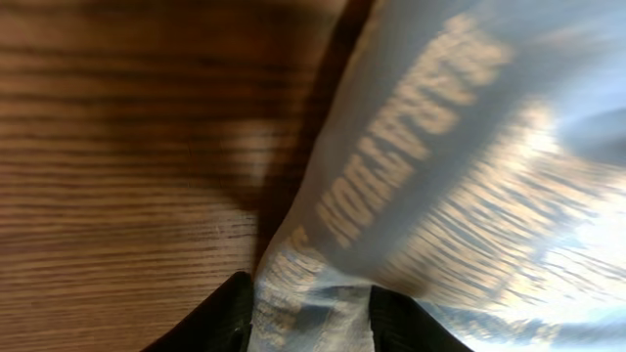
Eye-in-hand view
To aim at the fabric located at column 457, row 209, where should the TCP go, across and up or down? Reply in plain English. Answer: Needs 51 mm right and 13 mm up to point at the fabric located at column 457, row 209.
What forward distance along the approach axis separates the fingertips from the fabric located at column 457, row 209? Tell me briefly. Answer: Approx. 24 mm.
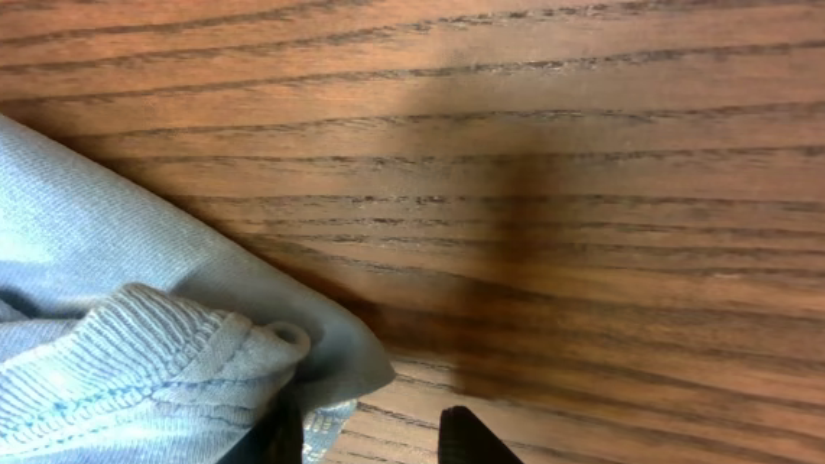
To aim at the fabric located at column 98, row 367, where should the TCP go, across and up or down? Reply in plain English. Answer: Needs 48 mm left and 19 mm up to point at the fabric.
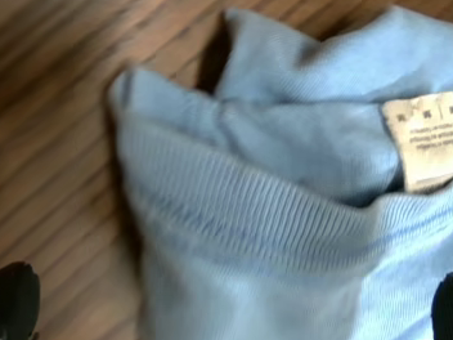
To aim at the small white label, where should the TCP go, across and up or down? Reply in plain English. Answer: Needs 57 mm right and 21 mm up to point at the small white label.
